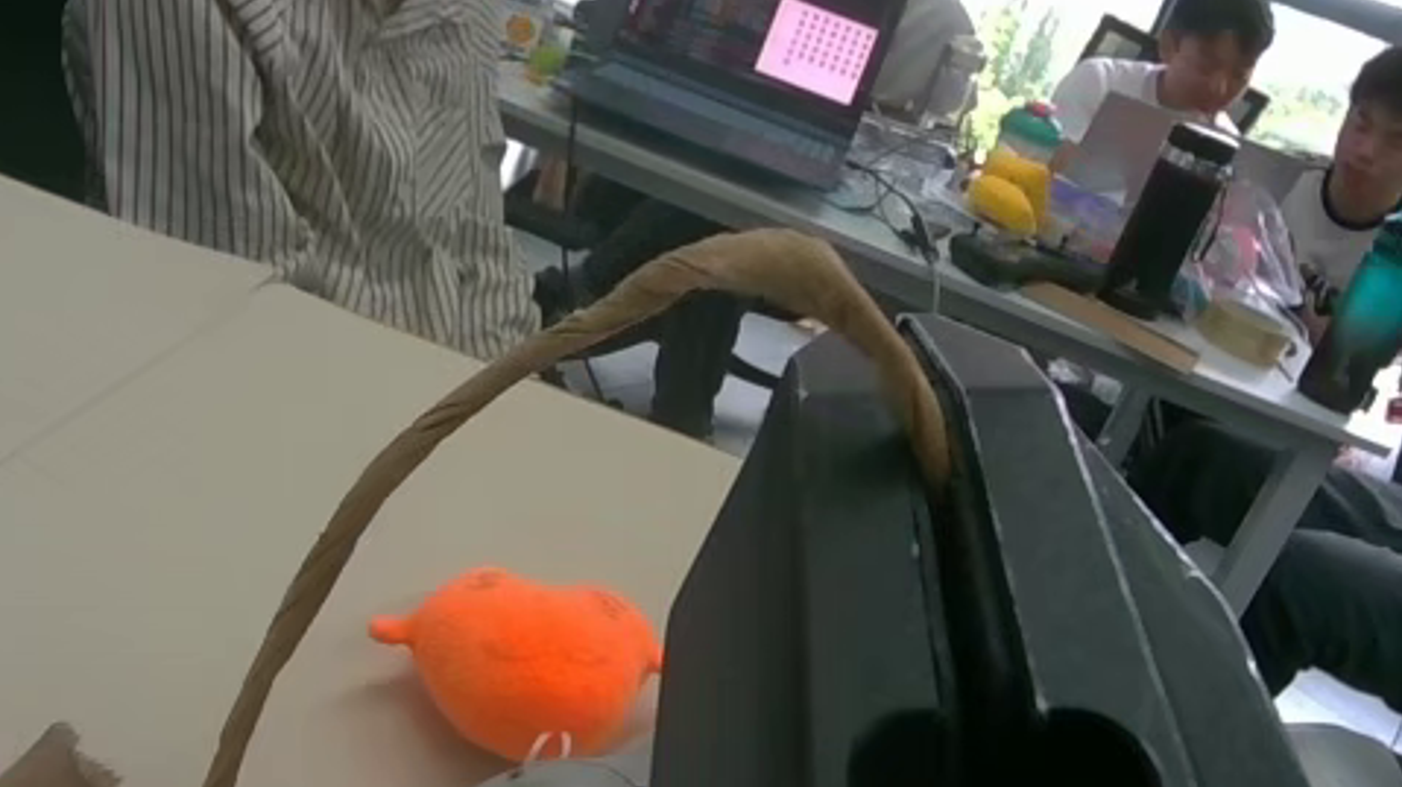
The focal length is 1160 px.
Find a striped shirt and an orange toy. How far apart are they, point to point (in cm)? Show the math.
Striped shirt: at (273, 118), depth ≈ 84.6 cm
Orange toy: at (525, 659), depth ≈ 33.4 cm
Offset across the image ≈ 36.6 cm
Depth offset = 84.6 − 33.4 = 51.2 cm
Distance = √(offset across the image² + depth offset²) = √(36.6² + 51.2²) = 62.9 cm
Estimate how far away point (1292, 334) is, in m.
1.202
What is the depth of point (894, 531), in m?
0.064
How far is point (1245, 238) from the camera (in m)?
1.247
